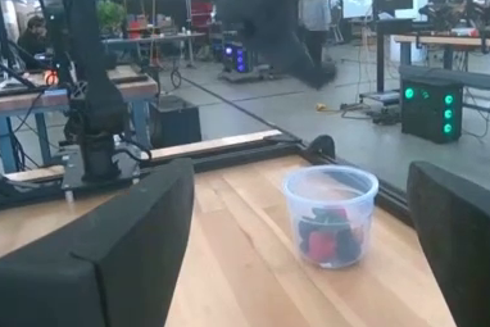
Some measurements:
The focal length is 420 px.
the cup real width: 8.3 centimeters
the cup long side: 12.3 centimeters
